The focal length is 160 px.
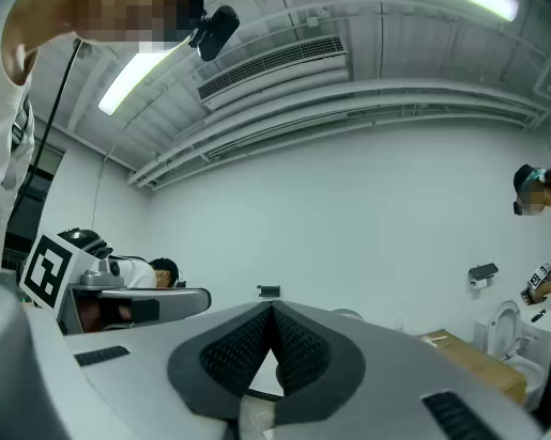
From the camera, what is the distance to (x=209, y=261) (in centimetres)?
158.8

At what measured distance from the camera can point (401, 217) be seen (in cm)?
106.5

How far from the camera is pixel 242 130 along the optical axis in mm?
1450

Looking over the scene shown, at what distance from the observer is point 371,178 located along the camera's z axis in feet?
4.056

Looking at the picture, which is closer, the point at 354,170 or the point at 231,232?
the point at 354,170

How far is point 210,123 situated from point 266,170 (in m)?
0.750

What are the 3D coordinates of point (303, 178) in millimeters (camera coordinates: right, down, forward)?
(258, -384, 1467)

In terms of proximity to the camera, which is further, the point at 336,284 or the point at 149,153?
the point at 149,153

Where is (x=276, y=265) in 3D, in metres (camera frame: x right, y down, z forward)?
(0.009, 0.383, 1.324)

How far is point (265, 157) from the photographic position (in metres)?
1.707

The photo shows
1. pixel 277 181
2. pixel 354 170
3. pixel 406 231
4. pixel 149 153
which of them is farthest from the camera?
pixel 149 153

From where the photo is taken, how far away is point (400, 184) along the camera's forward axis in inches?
44.50

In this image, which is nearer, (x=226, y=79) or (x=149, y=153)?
(x=226, y=79)

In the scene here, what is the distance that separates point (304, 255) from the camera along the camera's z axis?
126.4cm

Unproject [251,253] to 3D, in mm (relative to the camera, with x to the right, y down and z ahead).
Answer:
(-215, 306, 1436)

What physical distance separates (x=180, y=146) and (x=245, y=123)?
767 mm

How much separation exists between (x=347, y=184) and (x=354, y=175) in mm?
108

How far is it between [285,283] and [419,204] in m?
1.267

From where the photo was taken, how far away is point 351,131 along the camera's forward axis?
1.425m

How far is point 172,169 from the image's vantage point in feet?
7.430

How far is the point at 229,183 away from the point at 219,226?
0.519m

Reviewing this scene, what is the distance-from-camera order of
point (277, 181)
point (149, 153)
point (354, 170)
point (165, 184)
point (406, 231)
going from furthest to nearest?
point (165, 184), point (149, 153), point (277, 181), point (354, 170), point (406, 231)

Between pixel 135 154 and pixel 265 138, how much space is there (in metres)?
1.987
